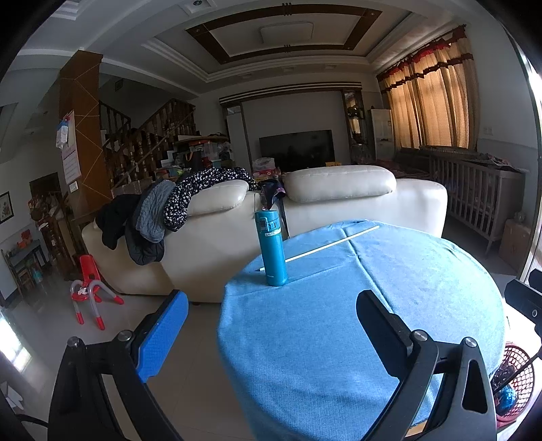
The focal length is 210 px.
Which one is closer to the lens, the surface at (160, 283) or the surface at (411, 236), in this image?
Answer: the surface at (411, 236)
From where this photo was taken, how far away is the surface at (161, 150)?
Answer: 3.10 meters
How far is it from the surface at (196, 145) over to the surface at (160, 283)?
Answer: 2.69 meters
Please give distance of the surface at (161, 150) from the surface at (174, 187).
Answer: 2.85 meters
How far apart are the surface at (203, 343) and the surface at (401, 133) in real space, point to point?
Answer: 4.89 meters
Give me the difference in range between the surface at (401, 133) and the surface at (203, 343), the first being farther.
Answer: 2.33 meters
